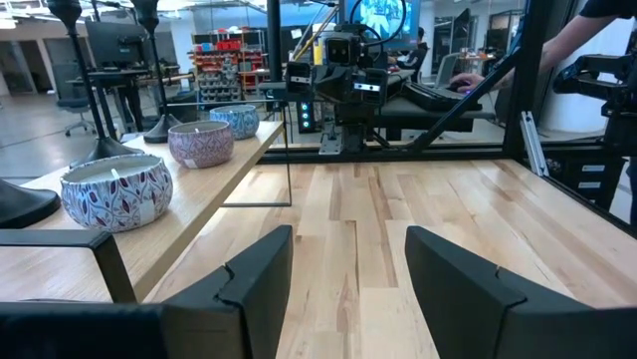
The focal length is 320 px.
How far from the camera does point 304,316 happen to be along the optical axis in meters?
0.333

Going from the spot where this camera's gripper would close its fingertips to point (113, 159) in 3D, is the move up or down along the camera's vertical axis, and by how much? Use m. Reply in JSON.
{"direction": "up", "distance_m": 0.036}

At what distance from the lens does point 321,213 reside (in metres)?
0.539

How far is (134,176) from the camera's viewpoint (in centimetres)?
20.1

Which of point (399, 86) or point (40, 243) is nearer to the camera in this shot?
point (40, 243)

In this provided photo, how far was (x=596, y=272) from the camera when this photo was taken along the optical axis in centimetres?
37.8

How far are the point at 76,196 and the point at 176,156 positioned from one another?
0.132 metres

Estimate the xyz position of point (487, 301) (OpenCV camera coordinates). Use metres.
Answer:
(0.033, 0.024, 0.063)

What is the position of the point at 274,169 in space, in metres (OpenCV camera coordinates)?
(-0.107, -0.031, 0.735)

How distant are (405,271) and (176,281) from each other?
0.924ft

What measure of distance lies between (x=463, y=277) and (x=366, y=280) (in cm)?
32.4

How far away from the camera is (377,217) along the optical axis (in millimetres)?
518

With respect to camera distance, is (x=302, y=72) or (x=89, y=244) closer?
(x=89, y=244)

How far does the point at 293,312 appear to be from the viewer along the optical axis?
13.31 inches

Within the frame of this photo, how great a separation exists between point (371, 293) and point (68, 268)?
0.948 ft

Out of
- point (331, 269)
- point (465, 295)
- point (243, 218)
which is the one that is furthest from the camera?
point (243, 218)

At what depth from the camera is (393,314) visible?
0.330m

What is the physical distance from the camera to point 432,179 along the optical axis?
2.137ft

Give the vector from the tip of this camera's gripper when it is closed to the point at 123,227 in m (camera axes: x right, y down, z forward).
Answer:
(-0.137, 0.010, 0.095)

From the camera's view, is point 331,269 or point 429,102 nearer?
point 331,269

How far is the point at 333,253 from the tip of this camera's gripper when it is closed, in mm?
333

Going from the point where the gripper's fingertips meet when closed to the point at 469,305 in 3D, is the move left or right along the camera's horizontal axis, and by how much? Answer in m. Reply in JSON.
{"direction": "right", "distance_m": 0.022}

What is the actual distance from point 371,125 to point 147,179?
25.03 inches

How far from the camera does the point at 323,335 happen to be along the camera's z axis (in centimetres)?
30.8

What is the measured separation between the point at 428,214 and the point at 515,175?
0.261m

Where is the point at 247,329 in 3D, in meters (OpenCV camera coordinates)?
(-0.014, 0.028, 0.061)

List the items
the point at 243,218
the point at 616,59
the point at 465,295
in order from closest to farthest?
the point at 465,295, the point at 243,218, the point at 616,59
